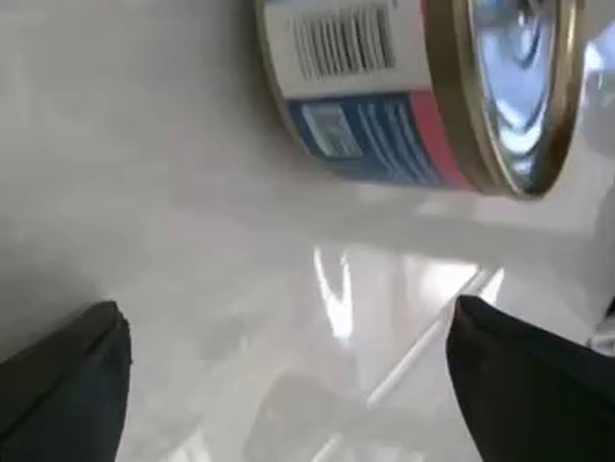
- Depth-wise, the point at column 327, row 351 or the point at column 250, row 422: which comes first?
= point at column 250, row 422
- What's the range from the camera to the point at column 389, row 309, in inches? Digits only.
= 7.7
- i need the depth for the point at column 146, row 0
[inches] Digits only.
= 4.1
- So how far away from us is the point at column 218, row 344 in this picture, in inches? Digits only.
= 5.3
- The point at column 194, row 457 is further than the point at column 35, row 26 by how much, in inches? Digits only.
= 1.7
